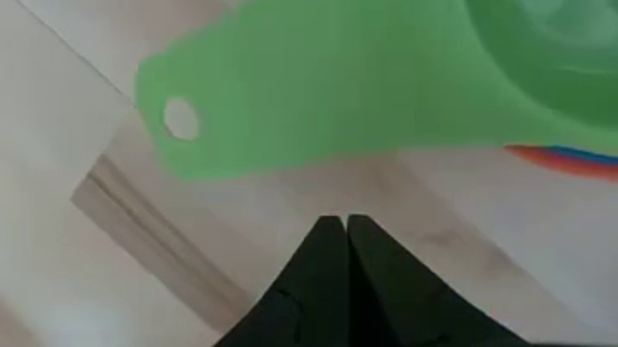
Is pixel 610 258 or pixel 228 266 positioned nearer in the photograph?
pixel 610 258

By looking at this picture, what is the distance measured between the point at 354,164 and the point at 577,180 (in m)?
0.063

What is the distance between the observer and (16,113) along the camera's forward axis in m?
0.188

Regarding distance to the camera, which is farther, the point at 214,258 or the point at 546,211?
the point at 214,258

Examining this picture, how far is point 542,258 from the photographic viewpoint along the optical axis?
0.169 m

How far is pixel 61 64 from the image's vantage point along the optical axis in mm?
181

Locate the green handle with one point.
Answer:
(176, 116)

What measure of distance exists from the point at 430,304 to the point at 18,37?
0.169 m

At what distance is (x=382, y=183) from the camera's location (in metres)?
0.172

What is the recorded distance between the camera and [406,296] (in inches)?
2.92

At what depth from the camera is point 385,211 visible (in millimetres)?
174

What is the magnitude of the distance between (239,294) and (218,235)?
0.022 metres

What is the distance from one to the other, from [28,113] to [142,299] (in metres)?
0.076

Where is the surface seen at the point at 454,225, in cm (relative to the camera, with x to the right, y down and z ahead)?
(4.4, 1.5, 17.1)

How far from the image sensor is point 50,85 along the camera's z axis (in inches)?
7.22

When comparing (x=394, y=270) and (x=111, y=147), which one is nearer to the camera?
(x=394, y=270)

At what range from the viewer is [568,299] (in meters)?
0.171

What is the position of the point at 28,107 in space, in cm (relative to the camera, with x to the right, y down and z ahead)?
(-9.7, -2.3, 18.7)
